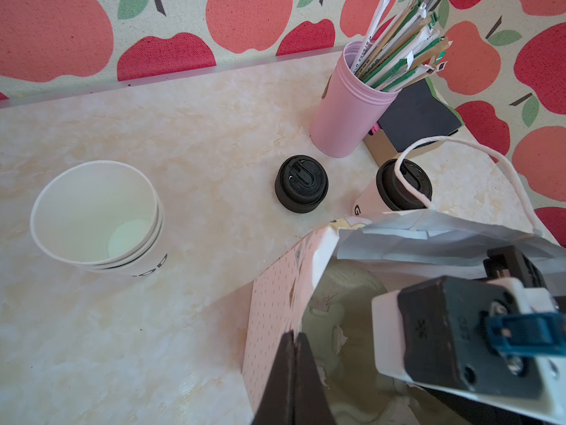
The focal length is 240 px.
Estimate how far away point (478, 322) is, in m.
0.085
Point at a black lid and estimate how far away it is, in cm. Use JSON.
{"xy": [301, 183], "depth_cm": 38.9}
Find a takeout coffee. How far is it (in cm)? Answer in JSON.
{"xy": [396, 191], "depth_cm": 33.1}
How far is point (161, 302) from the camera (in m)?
0.311
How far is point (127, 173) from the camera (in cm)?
22.6
